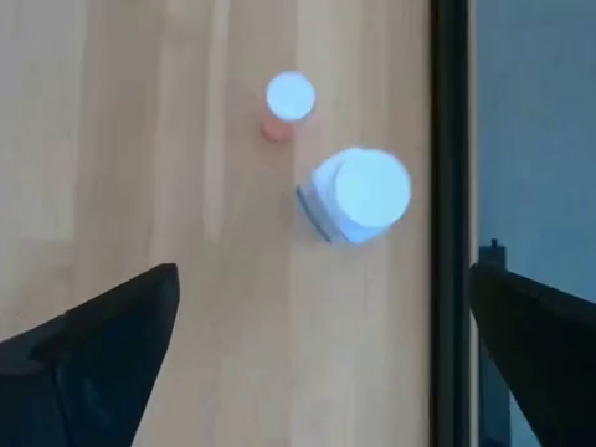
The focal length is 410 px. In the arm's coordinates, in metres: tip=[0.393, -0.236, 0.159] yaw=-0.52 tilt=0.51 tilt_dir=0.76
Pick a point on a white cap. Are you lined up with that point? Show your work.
White cap: at (289, 106)
Where the gripper would land: (259, 279)
Offset right in the picture ≈ 0.009 m
Offset up in the picture ≈ 0.094 m
Picture right, in the arm's axes = (cos(yaw), sin(yaw)) = (cos(-0.52), sin(-0.52)) = (0.868, -0.497)
Picture up, in the arm's axes = (-sin(yaw), cos(yaw)) = (0.497, 0.868)
Move = offset right × picture right + offset up × picture up = 0.009 × (0.868, -0.497) + 0.094 × (0.497, 0.868) = (0.055, 0.077) m
Goal = tip + move = (0.393, -0.236) + (0.055, 0.077) = (0.448, -0.159) m
Distance to move = √(0.055² + 0.077²) = 0.095 m
Lined up (within 0.02 m)? 0.095 ≥ 0.02, so no
